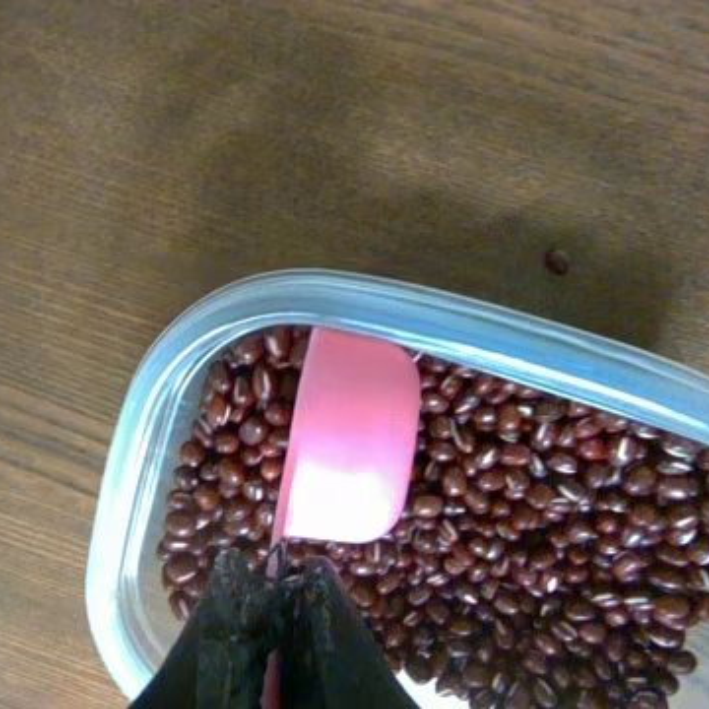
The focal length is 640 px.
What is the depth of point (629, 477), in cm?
15.1
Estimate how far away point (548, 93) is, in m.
0.18
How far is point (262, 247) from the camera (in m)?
0.20
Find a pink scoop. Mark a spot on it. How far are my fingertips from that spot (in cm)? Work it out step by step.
Where the fingertips would meet: pixel (286, 588), depth ≈ 9.5 cm
Pink scoop: pixel (357, 406), depth ≈ 14.0 cm
Ahead = object depth - fingertip depth = 14.0 - 9.5 = 4.5 cm
Right of the fingertips ≈ 1.5 cm
Down from the fingertips ≈ -2.3 cm
Total distance = sqrt(ahead^2 + right^2 + down^2) = sqrt(4.5^2 + 1.5^2 + (-2.3)^2) = 5.3 cm
